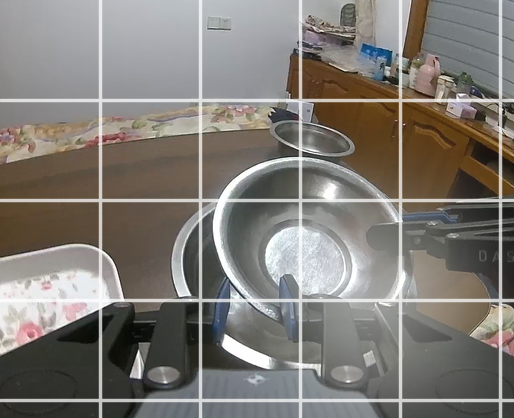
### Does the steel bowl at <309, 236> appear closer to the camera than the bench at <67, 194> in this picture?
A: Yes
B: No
A: Yes

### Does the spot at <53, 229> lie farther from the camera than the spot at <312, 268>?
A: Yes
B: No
A: Yes

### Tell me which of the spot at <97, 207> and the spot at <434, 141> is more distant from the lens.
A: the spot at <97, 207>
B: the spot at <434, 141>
B: the spot at <434, 141>

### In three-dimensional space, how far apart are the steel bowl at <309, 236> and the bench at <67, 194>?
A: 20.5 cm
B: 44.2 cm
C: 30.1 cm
C: 30.1 cm

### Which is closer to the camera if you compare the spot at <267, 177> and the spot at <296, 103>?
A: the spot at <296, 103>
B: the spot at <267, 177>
B: the spot at <267, 177>

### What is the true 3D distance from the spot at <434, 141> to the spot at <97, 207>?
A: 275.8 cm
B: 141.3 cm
B: 141.3 cm

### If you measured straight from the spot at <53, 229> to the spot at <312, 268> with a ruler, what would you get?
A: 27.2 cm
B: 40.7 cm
A: 27.2 cm

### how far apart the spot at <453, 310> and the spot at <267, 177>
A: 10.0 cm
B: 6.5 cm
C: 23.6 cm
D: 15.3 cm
C: 23.6 cm

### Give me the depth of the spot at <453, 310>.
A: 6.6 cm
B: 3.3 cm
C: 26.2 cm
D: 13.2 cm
C: 26.2 cm

